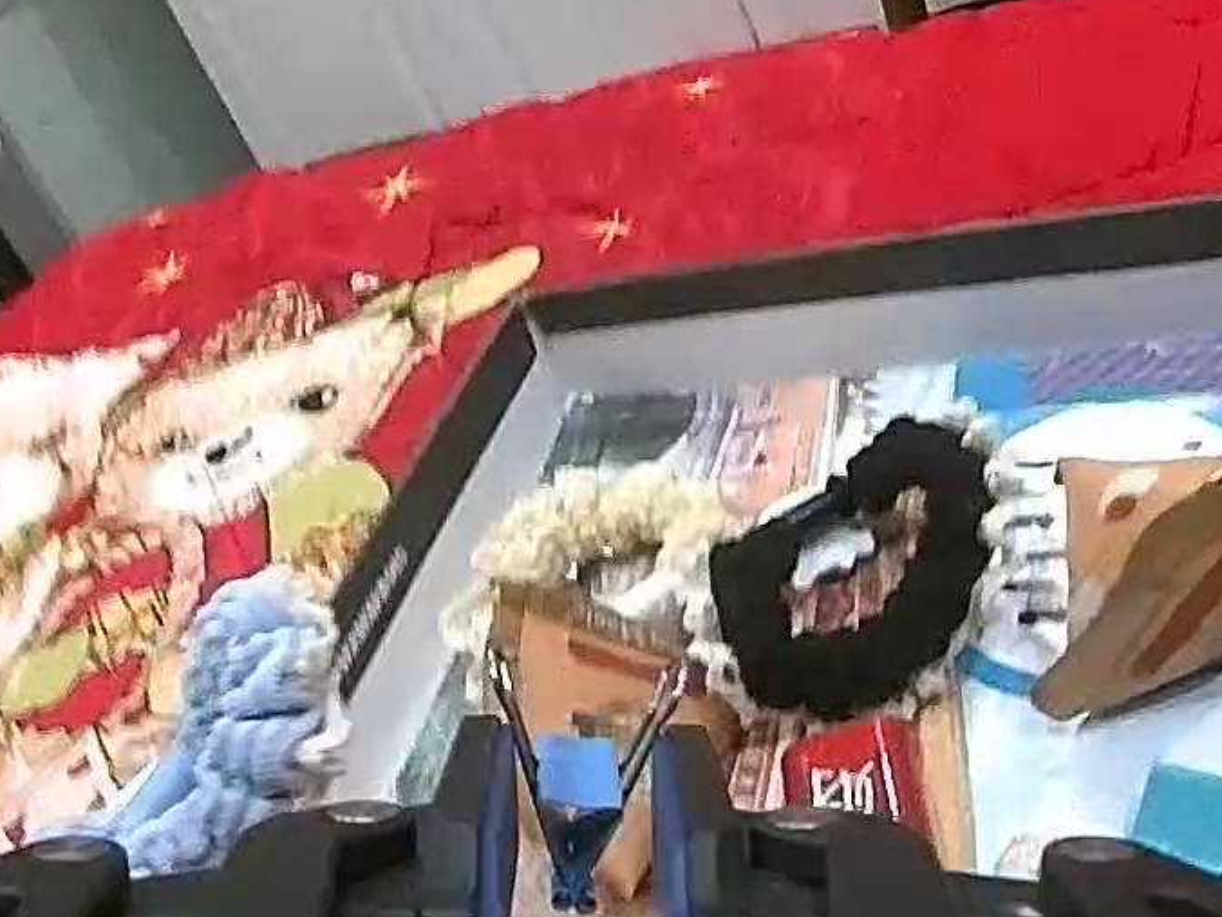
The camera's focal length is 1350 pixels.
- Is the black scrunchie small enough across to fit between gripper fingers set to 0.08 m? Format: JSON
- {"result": true}
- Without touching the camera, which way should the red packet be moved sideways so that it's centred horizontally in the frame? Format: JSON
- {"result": "left"}
